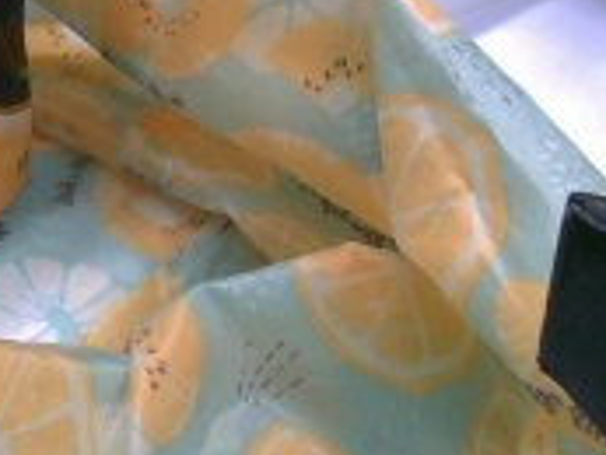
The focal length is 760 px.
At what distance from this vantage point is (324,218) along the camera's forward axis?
0.677 ft

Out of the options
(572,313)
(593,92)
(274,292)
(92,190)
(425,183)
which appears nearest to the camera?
(572,313)

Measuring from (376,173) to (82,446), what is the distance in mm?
89

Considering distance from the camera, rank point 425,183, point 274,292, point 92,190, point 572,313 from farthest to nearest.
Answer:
1. point 92,190
2. point 274,292
3. point 425,183
4. point 572,313

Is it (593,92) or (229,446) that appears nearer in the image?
(229,446)

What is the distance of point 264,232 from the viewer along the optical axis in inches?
8.21

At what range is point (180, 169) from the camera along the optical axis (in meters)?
0.213

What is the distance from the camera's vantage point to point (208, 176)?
211mm

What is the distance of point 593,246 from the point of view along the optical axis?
0.093m

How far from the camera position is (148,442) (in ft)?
0.518

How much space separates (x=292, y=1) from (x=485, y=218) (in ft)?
0.249

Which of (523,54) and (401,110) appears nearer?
(401,110)

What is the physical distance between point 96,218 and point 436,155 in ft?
0.353

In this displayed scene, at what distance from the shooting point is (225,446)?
0.534ft

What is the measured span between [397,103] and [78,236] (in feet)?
0.323

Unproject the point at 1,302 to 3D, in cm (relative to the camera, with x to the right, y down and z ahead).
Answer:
(-7.4, 1.9, 18.0)

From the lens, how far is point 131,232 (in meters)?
0.208

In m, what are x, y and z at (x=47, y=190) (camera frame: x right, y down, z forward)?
(-0.072, -0.010, 0.208)

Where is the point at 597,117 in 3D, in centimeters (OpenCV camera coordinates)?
(11.8, -4.6, 34.4)

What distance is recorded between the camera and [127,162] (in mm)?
217

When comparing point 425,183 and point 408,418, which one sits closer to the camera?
point 425,183
